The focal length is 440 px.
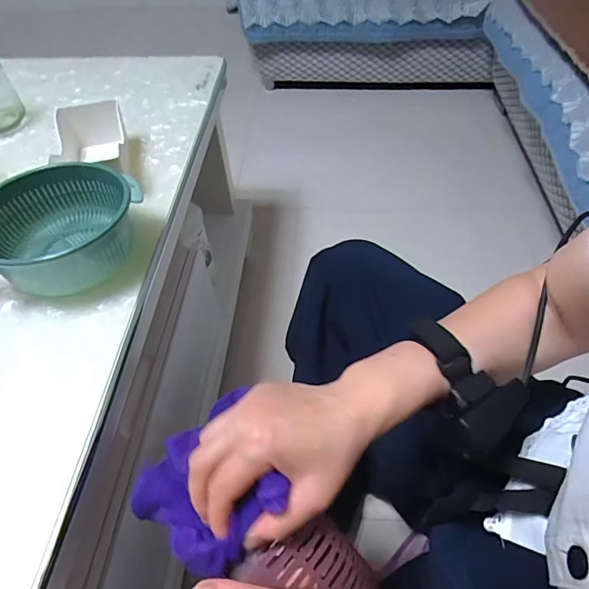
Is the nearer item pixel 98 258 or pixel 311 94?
pixel 98 258

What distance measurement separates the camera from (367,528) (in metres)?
0.73

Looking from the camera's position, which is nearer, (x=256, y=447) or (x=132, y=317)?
(x=256, y=447)

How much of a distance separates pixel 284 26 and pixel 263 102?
0.894ft

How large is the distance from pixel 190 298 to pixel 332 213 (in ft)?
2.10

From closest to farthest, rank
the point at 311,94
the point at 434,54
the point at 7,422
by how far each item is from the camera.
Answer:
the point at 7,422
the point at 434,54
the point at 311,94

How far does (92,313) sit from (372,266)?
32.2 centimetres

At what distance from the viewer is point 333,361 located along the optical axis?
1.960 ft

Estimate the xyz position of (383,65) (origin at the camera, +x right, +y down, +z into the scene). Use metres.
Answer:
(0.315, -0.807, 1.546)

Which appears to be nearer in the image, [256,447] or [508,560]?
[256,447]

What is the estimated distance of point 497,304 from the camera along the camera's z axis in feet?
1.21

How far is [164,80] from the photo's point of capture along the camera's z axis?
2.669ft

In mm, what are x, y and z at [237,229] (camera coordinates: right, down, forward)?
(-139, -162, 1100)

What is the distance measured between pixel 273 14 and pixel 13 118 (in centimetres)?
105.1

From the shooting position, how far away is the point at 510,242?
123.0 cm

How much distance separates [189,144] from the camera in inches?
26.80

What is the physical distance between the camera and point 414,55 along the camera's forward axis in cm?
149.8

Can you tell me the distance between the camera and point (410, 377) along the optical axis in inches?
12.55

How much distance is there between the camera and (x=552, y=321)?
0.35 m

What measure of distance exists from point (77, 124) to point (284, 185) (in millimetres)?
1014

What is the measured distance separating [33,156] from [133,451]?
464 mm

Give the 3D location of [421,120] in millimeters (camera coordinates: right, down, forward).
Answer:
(467, -640, 1605)

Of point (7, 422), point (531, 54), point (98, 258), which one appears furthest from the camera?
point (531, 54)
